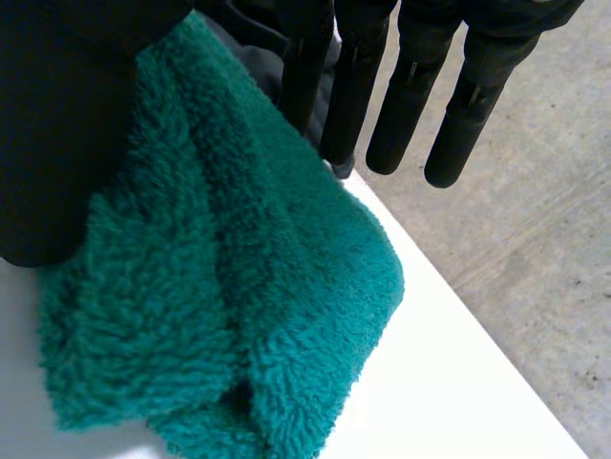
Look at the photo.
For the log: distance between the surface at (528, 323) and the surface at (558, 360), in mm? No need to be exact. Answer in JSON.
Answer:
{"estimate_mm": 63}
For the log: distance between the surface at (492, 229) and the surface at (432, 319), in mm? No need to be exact. Answer in JSON.
Answer:
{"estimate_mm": 336}
For the log: distance between the surface at (547, 330) and the surface at (488, 181), in mm? No need to be exact. Answer in JSON.
Answer:
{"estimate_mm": 255}
